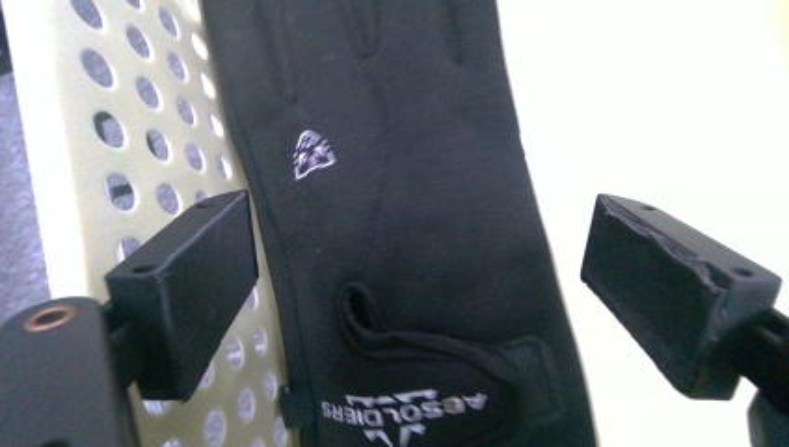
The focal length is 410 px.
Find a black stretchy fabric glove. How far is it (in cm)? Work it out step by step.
Location: (430, 354)
Edges: (266, 249), (533, 196)
Span in the image = sqrt((533 - 266)**2 + (249 - 196)**2) = 272 px
Physical span ~ 8.4 cm
Distance from the camera = focal length * physical span / span in the image = 410 * 8.4 / 272 = 12.7 cm
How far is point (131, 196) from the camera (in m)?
0.097
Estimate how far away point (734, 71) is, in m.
0.138
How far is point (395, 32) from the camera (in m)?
0.120
